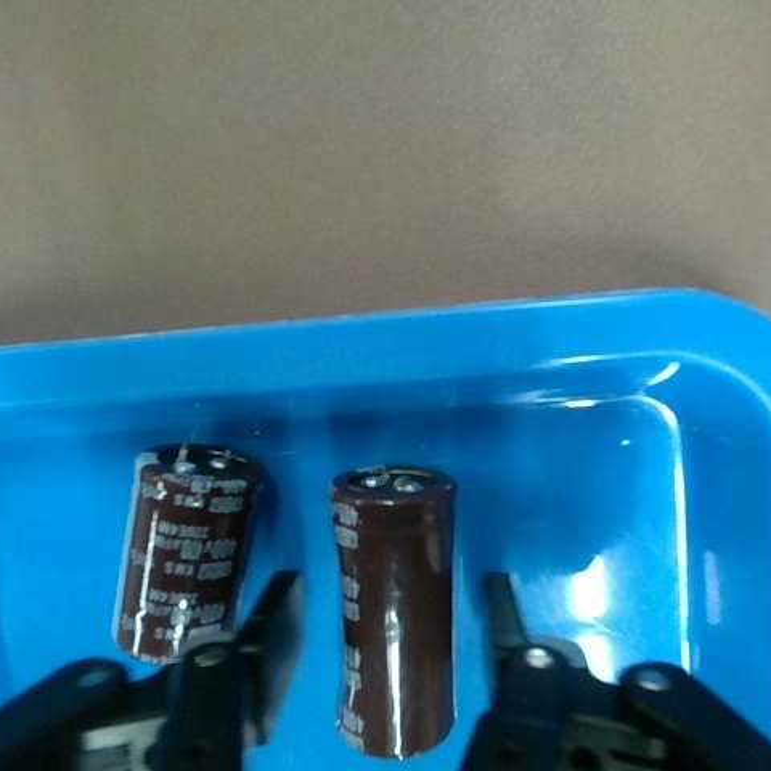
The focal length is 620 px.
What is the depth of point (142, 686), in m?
0.12
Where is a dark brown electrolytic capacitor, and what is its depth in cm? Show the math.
Pixel: (392, 611)
Opposite edges: (344, 612), (452, 612)
Span in pixels = 452 - 344 = 108 px
Actual span ≈ 2.3 cm
Depth = focal length * actual span / span in pixels = 620 * 2.3 / 108 = 13.2 cm
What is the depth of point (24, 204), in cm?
16.3
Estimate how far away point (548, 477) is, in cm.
15.5
